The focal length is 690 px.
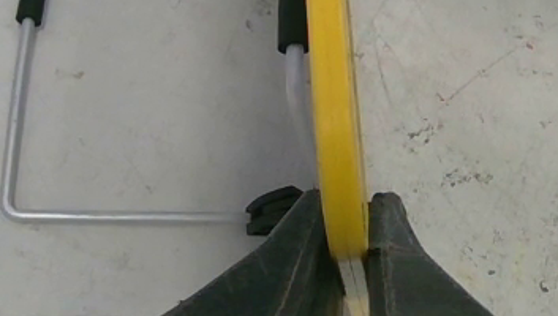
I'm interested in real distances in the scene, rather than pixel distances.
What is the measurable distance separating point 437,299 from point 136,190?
22.9cm

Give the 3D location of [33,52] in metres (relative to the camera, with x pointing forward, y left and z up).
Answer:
(0.313, 0.105, 0.046)

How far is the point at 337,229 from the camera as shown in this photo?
0.10m

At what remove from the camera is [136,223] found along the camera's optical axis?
0.30m

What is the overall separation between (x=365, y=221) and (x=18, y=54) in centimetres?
24.5

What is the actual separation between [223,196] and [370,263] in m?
0.21

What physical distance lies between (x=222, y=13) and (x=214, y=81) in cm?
3.9

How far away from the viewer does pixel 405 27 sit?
0.38 metres

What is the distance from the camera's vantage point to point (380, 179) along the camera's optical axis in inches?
13.25

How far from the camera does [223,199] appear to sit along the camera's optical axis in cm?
31.1

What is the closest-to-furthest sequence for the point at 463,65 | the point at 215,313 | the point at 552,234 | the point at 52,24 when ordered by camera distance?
1. the point at 215,313
2. the point at 52,24
3. the point at 552,234
4. the point at 463,65

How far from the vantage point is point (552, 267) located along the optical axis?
1.131 ft

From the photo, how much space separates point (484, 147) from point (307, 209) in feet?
0.83

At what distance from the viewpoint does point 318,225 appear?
124 millimetres

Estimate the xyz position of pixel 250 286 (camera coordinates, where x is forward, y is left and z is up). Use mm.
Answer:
(96, 4, -18)

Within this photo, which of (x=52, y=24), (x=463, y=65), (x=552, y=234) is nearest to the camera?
(x=52, y=24)

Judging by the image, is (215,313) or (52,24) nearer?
(215,313)

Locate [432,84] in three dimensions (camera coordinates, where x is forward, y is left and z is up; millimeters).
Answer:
(368, -85, 40)

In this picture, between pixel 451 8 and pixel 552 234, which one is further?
pixel 451 8

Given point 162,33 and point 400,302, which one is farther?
point 162,33

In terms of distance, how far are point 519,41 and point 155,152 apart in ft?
0.74

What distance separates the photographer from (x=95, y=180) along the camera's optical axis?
0.30 m

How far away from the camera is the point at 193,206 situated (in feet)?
1.01
